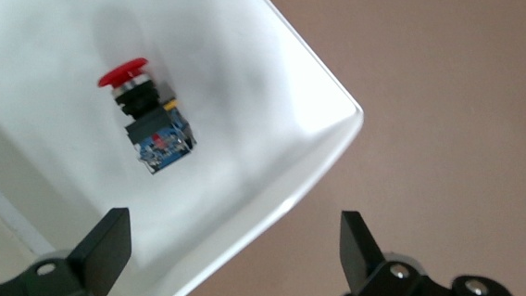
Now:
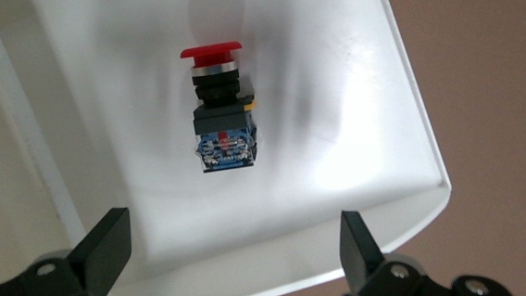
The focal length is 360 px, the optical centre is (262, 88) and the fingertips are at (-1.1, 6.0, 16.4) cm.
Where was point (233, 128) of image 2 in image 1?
[162, 127]
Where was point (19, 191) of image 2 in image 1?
out of view
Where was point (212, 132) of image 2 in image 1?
[146, 137]
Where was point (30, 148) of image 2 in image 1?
out of view
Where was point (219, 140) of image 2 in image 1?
[155, 142]
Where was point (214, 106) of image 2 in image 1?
[140, 115]
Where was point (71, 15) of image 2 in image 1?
[0, 87]
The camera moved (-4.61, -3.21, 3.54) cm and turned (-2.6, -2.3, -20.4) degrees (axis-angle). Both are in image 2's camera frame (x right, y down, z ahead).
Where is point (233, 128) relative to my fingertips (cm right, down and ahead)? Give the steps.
Same point in image 1: (162, 127)
Lens distortion: small
Without the rotation = (162, 127) rotated by (2.6, 2.3, 20.4) degrees = (173, 76)
Parallax in x = 173 - 233 = -60 px
Pixels from centre = 173 - 262 = -89 px
Depth = (focal length * move right - pixels from centre * move ahead) / parallax = (360 * (-4.61) - (-89) * 3.54) / (-60) = (-1659.6 - (-315.06)) / (-60) = -1344.54 / (-60) = 22.4 cm
Right of the camera = (x - centre x) * depth / focal length = (233 - 262) * 22.4 / 360 = -1.8 cm
Down from the camera = (y - centre y) * depth / focal length = (128 - 88) * 22.4 / 360 = 2.5 cm
Offset = (right, down, depth) - fingertips = (-1.8, 2.5, 22.4) - (-1.1, 6.0, 16.4) = (-0.7, -3.5, 6.0) cm
Between the fingers? no
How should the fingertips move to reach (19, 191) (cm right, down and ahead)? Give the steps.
Same point in image 1: out of view, so can't triangulate
Depth by eye ~ 24.8 cm
Right of the camera ~ -16.9 cm
Down from the camera ~ 7.2 cm
Offset = (right, down, depth) - fingertips = (-16.9, 7.2, 24.8) - (-1.1, 6.0, 16.4) = (-15.8, 1.2, 8.4) cm
Between the fingers? no
